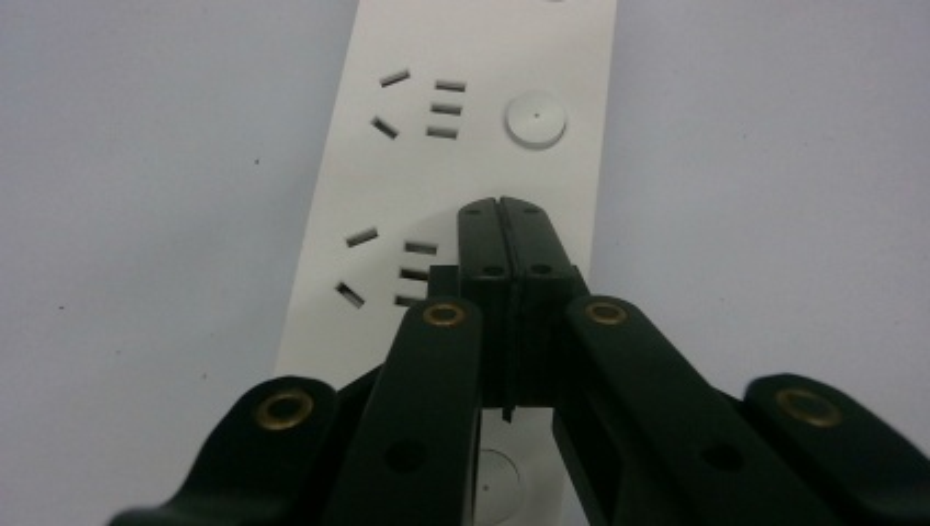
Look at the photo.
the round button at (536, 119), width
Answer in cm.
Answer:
About 1.5cm, judging by the image.
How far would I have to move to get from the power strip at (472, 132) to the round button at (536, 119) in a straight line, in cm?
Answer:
That's roughly 1.6cm.
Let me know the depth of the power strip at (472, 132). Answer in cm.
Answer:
That's 11.5cm.
